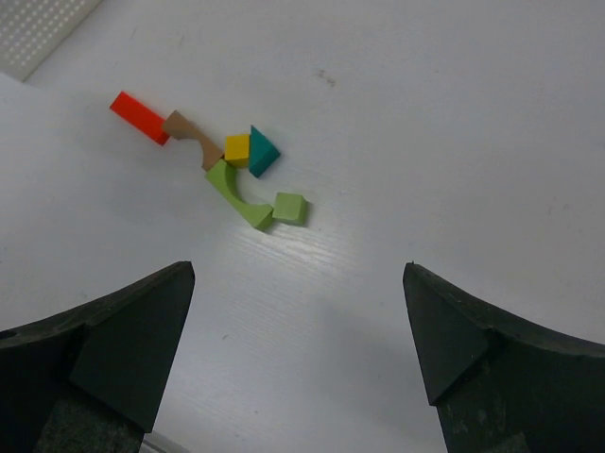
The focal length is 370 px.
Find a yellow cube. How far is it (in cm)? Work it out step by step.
Location: (236, 143)
Endpoints: (236, 136), (236, 166)
Apparent span = 166 − 136 = 30 px
True span ≈ 2.9 cm
Depth = focal length × true span / apparent span = 370 × 2.9 / 30 = 35.8 cm
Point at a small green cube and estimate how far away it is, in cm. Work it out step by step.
Location: (288, 209)
Endpoints: (288, 222), (293, 194)
Apparent span = √((293 − 288)² + (222 − 194)²) = 28 px
True span ≈ 2.7 cm
Depth = focal length × true span / apparent span = 370 × 2.7 / 28 = 35.7 cm
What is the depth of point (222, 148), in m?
0.383
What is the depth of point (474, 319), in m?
0.089
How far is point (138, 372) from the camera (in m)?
0.104
